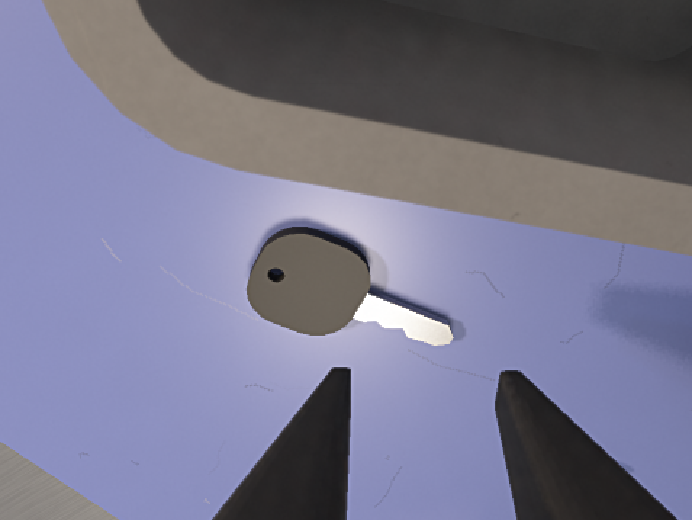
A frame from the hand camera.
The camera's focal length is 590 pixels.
Prompt: If I'm looking through this camera, how far away is the key located at 328,289? Roughly is fine. Don't use digits.
Response: One hundred thirty-nine millimetres.

Prompt: Pixel 34,514: how much farther than pixel 93,109? Roughly is fine. Don't use digits.
Response: Seventy-three millimetres.

Prompt: At what distance from the camera does pixel 19,103 appear? Roughly is fine. Don't use digits.
Response: One hundred nineteen millimetres.

Prompt: what depth is pixel 285,230 at
Roughly is fine. Don't use digits.
Response: One hundred thirty-three millimetres.

Prompt: Tell me the distance from the camera to pixel 48,118. Roughly is fine. Don't use digits.
Response: One hundred twenty millimetres.

Prompt: How far is it from the key located at 328,289 over to pixel 34,514? Roughly is fine. Don't use digits.
Response: One hundred thirty-one millimetres.

